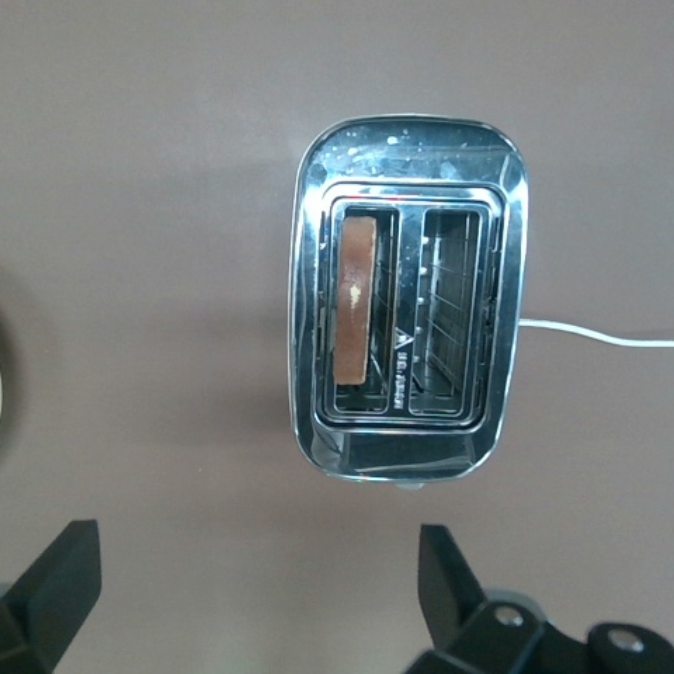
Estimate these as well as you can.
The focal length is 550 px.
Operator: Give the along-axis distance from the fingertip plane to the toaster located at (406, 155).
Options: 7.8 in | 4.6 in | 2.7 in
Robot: 7.8 in
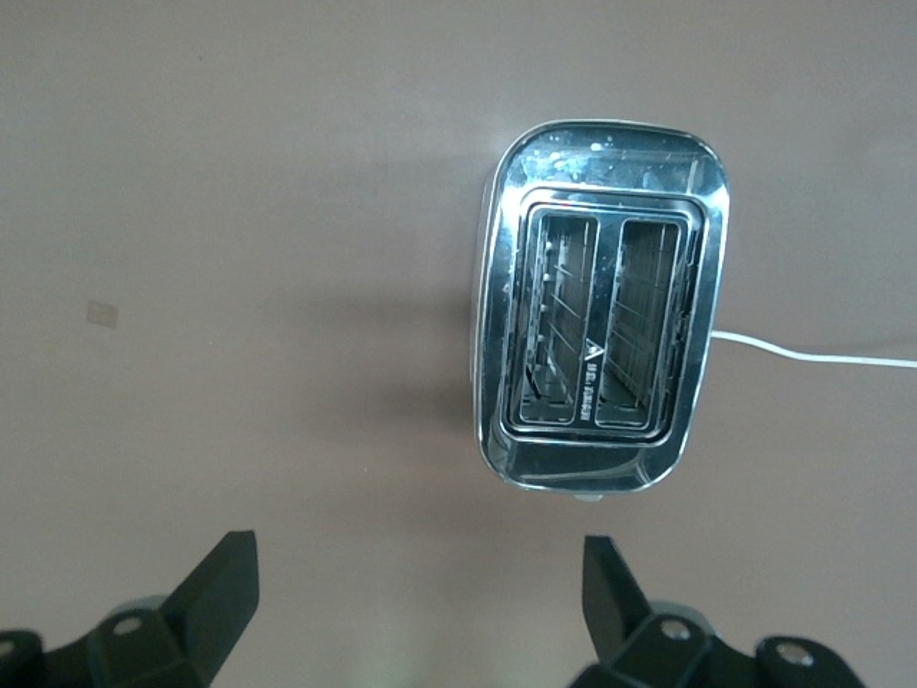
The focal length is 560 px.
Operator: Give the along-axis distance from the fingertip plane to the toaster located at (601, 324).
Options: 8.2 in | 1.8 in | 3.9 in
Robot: 8.2 in
